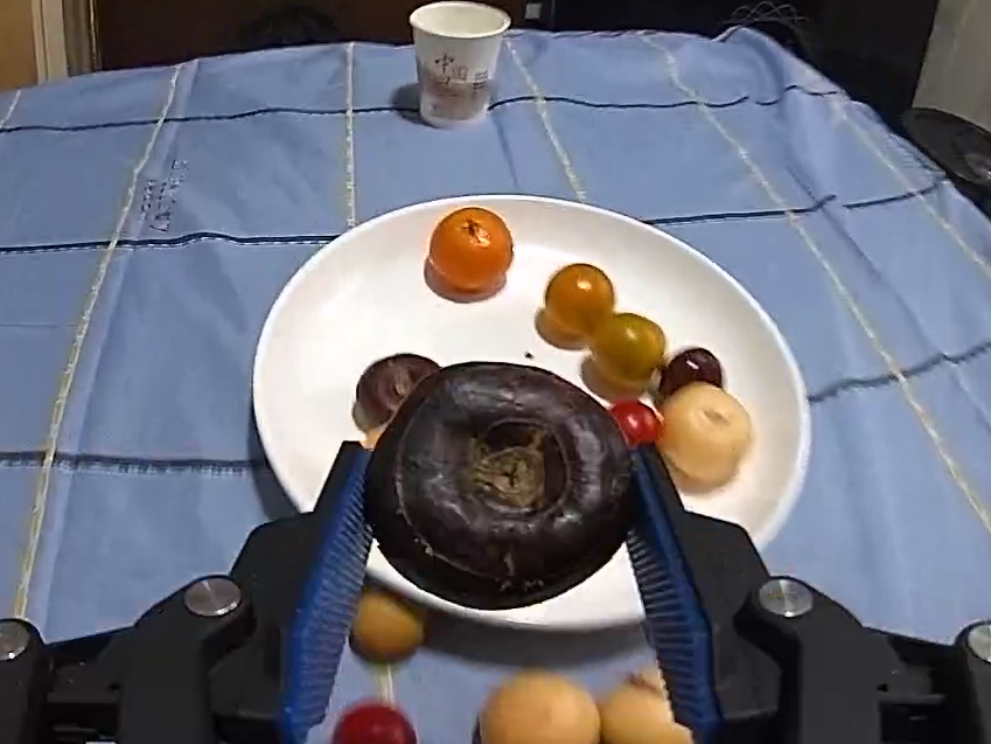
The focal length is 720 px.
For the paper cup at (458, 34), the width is 5.8 centimeters.
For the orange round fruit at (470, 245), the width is 4.4 centimeters.
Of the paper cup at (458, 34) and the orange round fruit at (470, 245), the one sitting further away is the paper cup.
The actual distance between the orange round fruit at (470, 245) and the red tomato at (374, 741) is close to 24.5 centimeters.
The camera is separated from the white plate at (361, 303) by 36.4 centimeters.
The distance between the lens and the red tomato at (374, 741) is 20.1 centimeters.
